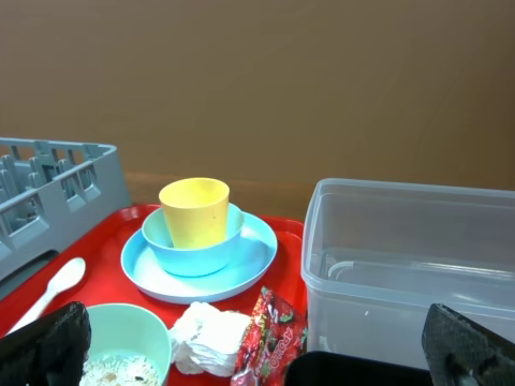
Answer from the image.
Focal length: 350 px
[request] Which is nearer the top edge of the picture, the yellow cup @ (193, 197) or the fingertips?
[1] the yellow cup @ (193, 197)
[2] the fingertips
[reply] 1
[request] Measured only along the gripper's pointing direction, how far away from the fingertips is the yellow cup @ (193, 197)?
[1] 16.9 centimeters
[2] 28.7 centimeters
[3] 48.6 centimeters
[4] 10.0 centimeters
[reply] 2
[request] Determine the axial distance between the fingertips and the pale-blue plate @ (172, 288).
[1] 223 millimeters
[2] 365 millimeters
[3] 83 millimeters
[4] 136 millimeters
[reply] 1
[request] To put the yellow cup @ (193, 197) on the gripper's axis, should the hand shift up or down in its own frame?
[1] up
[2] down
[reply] 2
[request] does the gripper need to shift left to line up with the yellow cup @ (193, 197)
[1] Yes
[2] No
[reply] 1
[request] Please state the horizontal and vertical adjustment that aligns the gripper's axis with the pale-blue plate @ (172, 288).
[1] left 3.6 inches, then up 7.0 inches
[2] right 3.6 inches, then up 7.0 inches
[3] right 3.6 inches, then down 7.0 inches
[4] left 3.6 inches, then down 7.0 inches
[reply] 4
